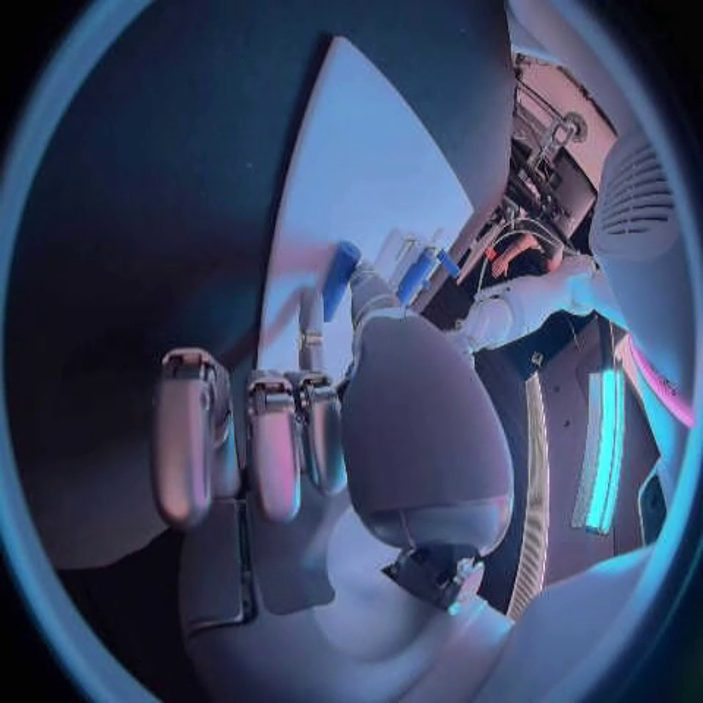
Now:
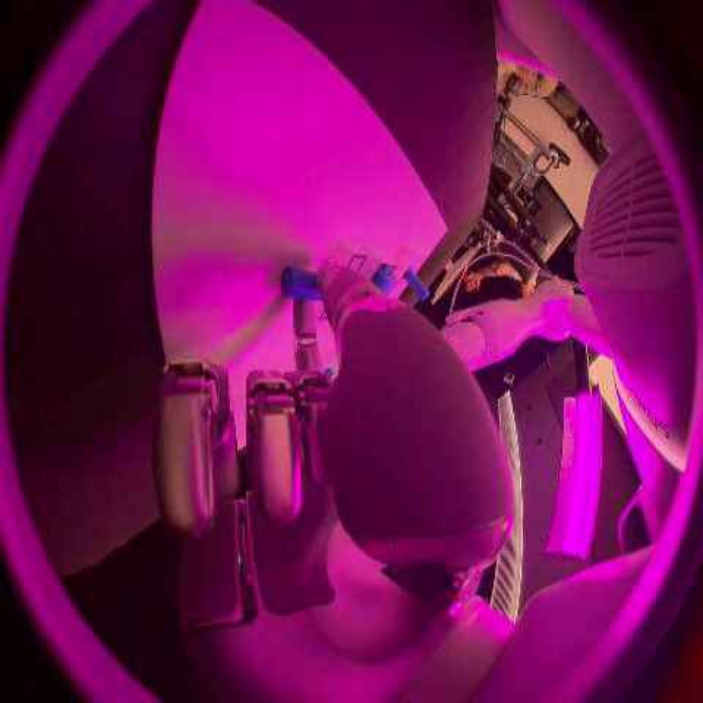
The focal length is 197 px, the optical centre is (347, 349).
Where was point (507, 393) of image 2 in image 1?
[535, 374]
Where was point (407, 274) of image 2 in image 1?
[440, 254]
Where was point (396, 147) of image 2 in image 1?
[436, 148]
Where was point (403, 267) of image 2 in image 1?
[439, 248]
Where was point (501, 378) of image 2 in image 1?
[529, 359]
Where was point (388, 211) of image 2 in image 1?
[428, 200]
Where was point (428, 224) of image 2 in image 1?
[456, 207]
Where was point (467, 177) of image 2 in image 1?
[490, 162]
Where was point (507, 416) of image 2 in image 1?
[535, 398]
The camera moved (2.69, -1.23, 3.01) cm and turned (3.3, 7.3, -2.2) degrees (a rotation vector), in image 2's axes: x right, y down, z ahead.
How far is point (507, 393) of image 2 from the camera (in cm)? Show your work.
Match in image 1: (535, 374)
Lens distortion: too large to triangulate
Depth by eye ≈ 240.4 cm
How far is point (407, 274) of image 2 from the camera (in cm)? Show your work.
Match in image 1: (440, 254)
Lens distortion: too large to triangulate
Depth by eye ≈ 27.3 cm
